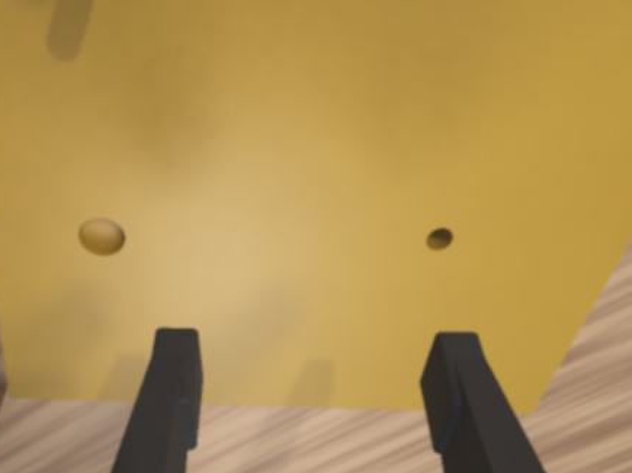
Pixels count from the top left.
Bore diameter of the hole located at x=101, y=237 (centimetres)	1.2
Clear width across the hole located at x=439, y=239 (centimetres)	0.7
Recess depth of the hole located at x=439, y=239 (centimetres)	0.7
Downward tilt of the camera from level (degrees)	56
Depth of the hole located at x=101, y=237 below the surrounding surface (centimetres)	0.5
